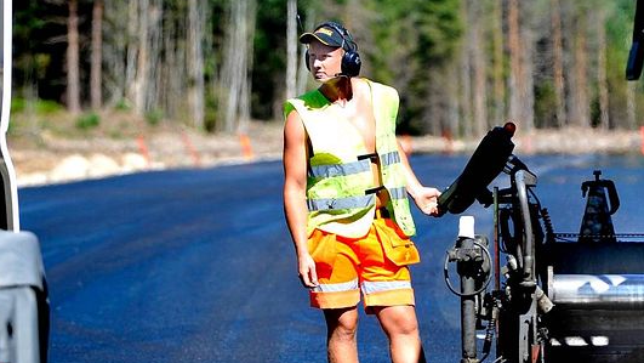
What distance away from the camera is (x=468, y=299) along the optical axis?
15.8 meters

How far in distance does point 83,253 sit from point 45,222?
30.6 feet

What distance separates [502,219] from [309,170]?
957 millimetres

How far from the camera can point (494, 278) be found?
57.3ft

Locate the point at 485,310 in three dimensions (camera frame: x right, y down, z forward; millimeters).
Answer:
(699, 549, 16584)

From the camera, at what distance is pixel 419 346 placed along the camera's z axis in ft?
54.1

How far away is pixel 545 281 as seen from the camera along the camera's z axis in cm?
1456

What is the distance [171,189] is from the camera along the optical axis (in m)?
72.1

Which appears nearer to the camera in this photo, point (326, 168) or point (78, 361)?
point (326, 168)

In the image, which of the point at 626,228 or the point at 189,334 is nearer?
the point at 189,334

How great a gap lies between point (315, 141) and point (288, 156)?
0.48 feet

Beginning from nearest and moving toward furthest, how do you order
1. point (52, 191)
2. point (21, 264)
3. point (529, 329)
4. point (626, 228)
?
point (21, 264)
point (529, 329)
point (626, 228)
point (52, 191)

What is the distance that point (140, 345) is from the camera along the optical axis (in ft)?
85.5

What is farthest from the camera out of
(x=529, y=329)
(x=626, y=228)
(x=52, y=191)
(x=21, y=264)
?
(x=52, y=191)

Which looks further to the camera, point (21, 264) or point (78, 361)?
point (78, 361)

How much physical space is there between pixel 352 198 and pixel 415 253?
0.77m

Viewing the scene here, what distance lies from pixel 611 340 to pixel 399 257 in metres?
1.91

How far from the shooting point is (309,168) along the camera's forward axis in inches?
654

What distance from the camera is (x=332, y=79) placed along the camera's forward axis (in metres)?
16.6

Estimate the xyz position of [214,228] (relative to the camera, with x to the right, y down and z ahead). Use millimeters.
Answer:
(-1355, 594, 48744)

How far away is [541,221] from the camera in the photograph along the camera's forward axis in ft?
53.2

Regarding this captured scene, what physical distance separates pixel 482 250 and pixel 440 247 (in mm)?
27244

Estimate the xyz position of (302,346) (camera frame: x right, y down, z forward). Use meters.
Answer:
(-0.13, 1.08, 25.47)
